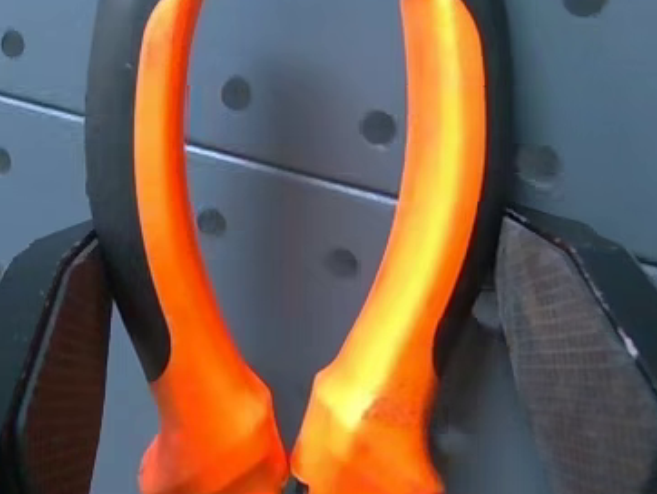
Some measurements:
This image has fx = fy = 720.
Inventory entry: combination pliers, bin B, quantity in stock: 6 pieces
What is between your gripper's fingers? A pair of pliers with orange and black handles is between them.
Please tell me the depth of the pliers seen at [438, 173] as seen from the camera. 95 mm
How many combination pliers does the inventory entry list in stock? 6 pieces
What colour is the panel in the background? Grey
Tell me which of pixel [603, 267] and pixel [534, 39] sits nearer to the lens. Pixel [603, 267]
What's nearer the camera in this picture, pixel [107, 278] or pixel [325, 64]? Pixel [107, 278]
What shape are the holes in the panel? Round
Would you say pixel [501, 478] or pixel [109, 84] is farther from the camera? Pixel [501, 478]
